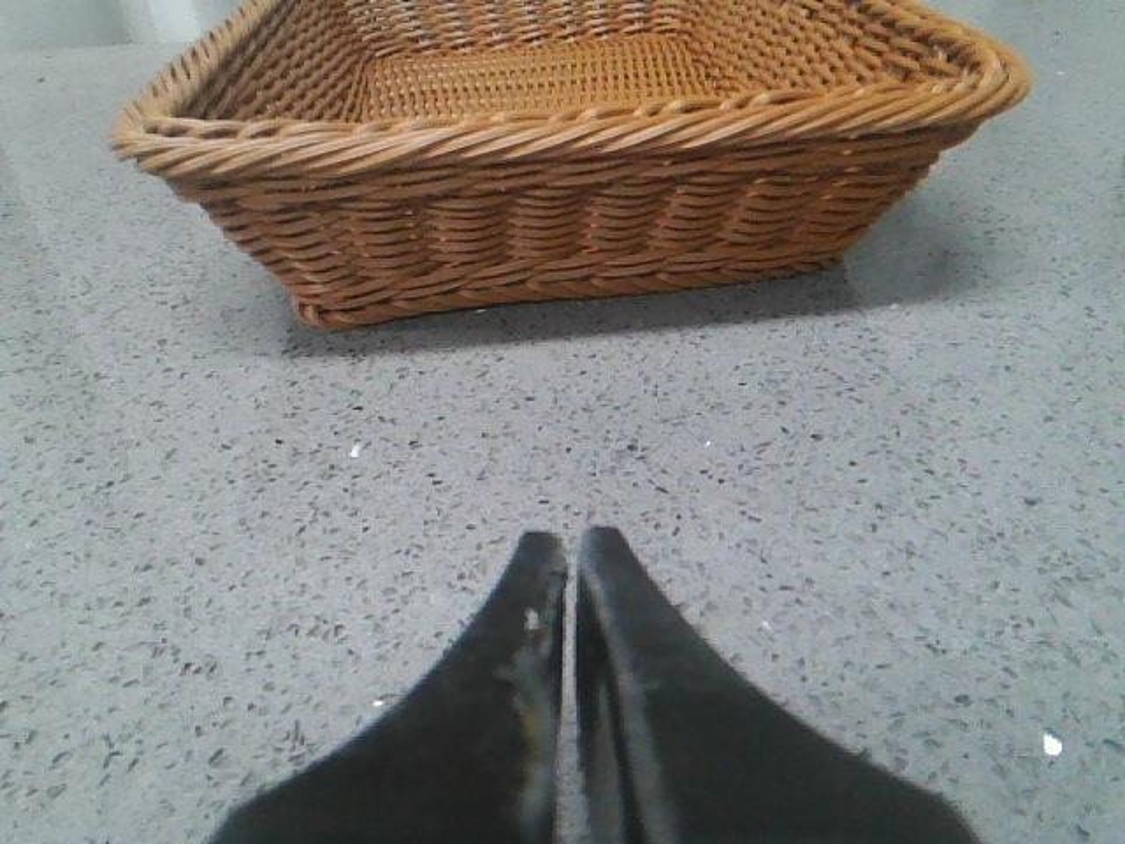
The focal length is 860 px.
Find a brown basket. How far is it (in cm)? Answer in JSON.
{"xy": [412, 157], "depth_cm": 20.4}
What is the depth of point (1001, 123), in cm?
38.6
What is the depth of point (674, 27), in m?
0.479
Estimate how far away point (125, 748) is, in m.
0.152
